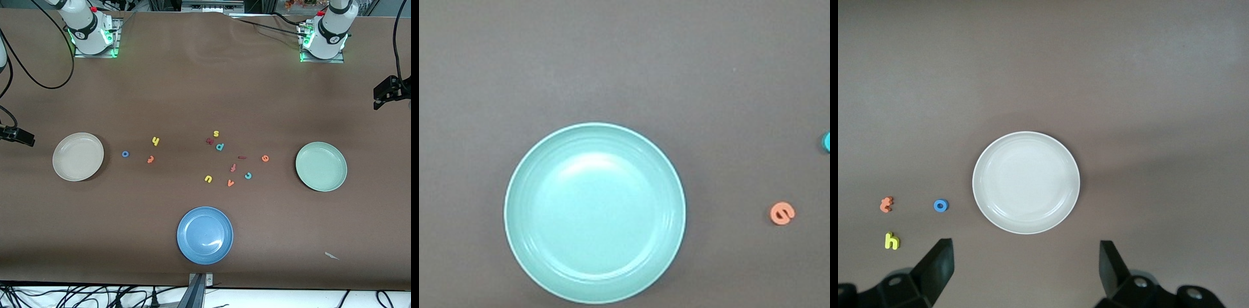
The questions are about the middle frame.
> What distance is the point at column 565, row 193 from the camera at?
(1) 0.570 m
(2) 0.336 m
1
> What distance is the green plate at column 596, row 213 from the camera at?
(1) 1.242 m
(2) 0.122 m
(3) 0.264 m
(4) 0.572 m
4
> What distance is the point at column 684, row 234 from the camera at?
(1) 1.010 m
(2) 0.587 m
2
> What distance is the point at column 656, row 48 from the camera at?
(1) 0.591 m
(2) 0.316 m
(3) 1.106 m
1
> What distance is the point at column 582, row 40 from the camera at?
(1) 0.585 m
(2) 0.309 m
(3) 0.163 m
(4) 1.106 m
1
